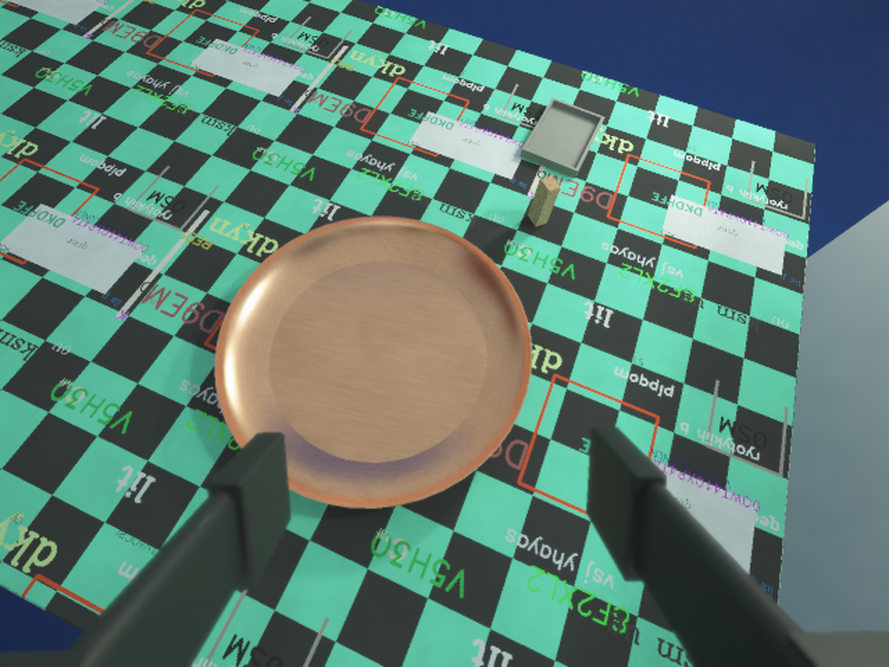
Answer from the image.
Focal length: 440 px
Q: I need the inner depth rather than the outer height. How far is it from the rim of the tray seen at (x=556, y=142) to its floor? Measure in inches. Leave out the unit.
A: 0.3
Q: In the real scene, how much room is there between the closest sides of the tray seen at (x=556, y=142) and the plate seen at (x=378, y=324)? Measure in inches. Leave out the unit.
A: 6.3
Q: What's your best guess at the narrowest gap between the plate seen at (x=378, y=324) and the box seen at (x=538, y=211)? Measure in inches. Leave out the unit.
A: 3.3
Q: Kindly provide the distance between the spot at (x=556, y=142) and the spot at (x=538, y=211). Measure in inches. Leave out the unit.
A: 5.1
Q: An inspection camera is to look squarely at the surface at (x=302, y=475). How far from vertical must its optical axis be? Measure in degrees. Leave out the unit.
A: 35
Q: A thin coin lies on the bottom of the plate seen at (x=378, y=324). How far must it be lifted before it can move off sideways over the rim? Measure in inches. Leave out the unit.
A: 1.0
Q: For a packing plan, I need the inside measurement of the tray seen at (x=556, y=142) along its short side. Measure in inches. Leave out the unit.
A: 2.5
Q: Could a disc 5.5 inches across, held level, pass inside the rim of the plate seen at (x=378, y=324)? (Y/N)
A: Y.
